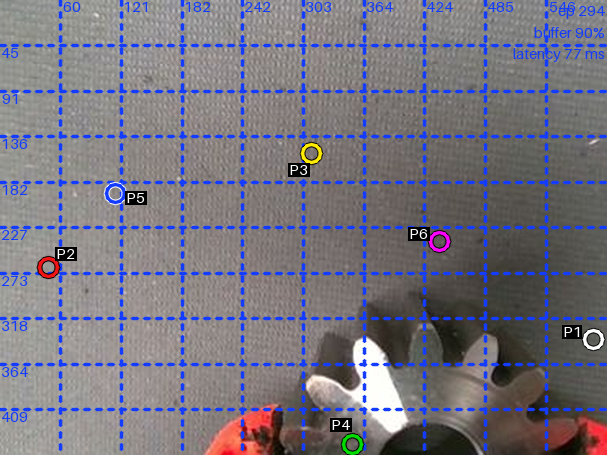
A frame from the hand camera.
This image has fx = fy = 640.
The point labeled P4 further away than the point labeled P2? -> no
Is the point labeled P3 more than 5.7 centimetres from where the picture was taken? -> yes
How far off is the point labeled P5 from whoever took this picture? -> Somewhere near 11.6 centimetres.
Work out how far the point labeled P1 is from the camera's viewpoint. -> It's about 10.9 centimetres away.
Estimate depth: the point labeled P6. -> 11.1 centimetres.
